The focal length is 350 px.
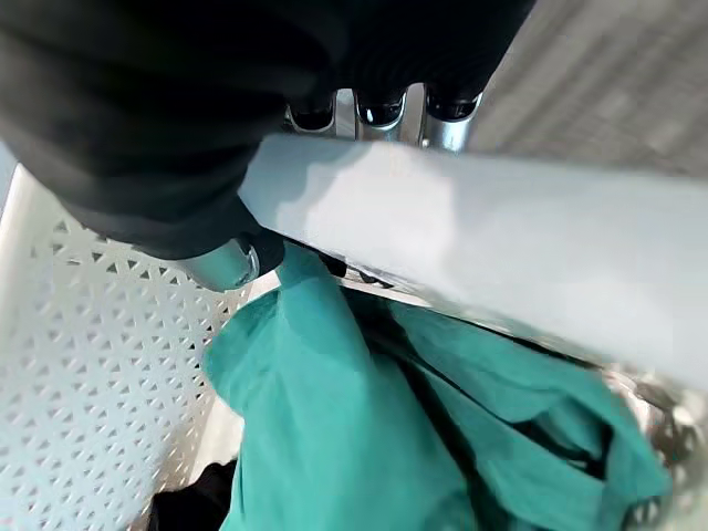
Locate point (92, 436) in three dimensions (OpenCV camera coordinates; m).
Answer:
(-0.143, 0.090, 0.205)

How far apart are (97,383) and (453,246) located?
0.21 meters

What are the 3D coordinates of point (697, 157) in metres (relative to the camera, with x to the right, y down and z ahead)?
(0.669, -0.231, 0.640)

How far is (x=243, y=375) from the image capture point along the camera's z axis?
7.40 inches

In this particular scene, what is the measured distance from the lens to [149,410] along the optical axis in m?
0.23

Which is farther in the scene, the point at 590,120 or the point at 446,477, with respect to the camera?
the point at 590,120

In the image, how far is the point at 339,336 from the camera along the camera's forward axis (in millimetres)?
119

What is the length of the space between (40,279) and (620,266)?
7.77 inches

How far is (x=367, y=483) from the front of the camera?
11.0 centimetres

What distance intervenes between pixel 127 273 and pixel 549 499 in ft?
0.68

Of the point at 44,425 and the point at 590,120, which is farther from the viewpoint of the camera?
the point at 590,120

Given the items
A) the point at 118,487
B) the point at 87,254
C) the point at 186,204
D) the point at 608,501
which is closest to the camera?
the point at 186,204

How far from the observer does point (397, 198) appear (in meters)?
0.07

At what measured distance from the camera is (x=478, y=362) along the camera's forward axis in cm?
12.2

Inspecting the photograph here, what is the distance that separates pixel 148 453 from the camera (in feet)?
0.80

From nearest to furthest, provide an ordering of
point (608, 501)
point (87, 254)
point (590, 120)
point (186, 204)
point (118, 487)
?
point (186, 204) < point (608, 501) < point (87, 254) < point (118, 487) < point (590, 120)

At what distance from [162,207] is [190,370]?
0.682ft

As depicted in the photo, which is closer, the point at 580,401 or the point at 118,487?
the point at 580,401

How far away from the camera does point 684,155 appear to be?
65.6 centimetres

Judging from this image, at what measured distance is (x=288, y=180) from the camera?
84 mm

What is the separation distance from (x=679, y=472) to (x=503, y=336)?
6.0cm

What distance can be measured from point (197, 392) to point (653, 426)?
0.25 meters

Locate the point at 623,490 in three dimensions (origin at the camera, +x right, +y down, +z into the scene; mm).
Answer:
(87, 63, 106)
